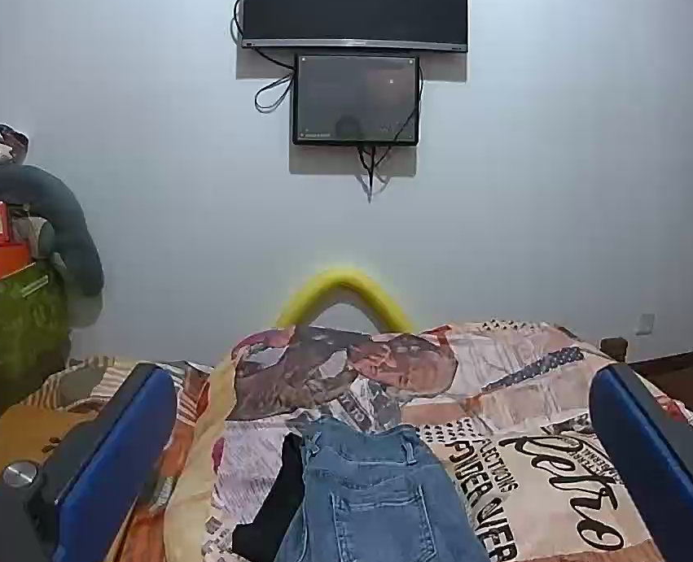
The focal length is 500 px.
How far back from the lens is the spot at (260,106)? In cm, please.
153.2 centimeters
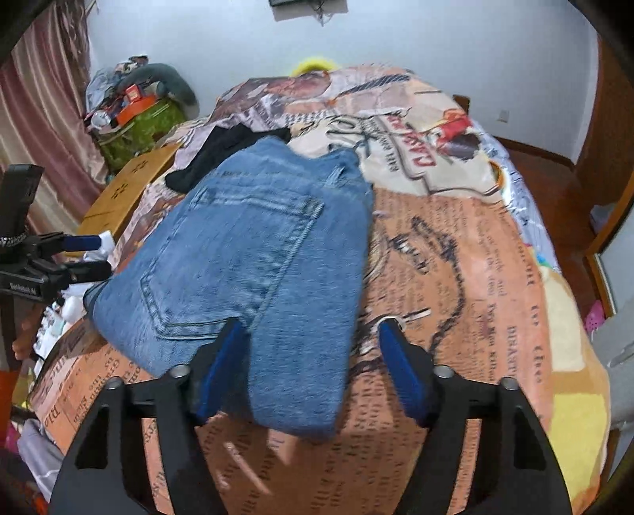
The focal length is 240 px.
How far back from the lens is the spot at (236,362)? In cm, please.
9.5 centimeters
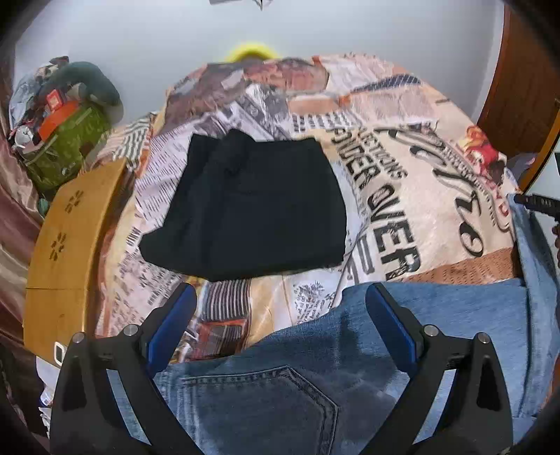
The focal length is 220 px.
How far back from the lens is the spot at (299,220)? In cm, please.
26.0 centimeters
